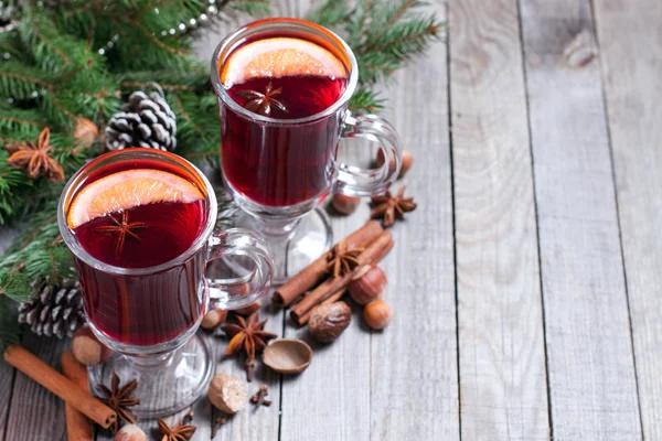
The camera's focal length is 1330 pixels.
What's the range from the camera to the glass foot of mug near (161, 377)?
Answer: The depth is 29.7 in.
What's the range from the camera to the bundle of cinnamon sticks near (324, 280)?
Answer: The depth is 31.2 in.
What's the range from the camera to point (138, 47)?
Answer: The depth is 32.8 in.
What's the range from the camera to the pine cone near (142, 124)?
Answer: The depth is 30.1 in.
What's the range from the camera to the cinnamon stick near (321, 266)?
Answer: The depth is 31.2 in.
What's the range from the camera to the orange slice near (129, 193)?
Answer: The depth is 26.2 in.
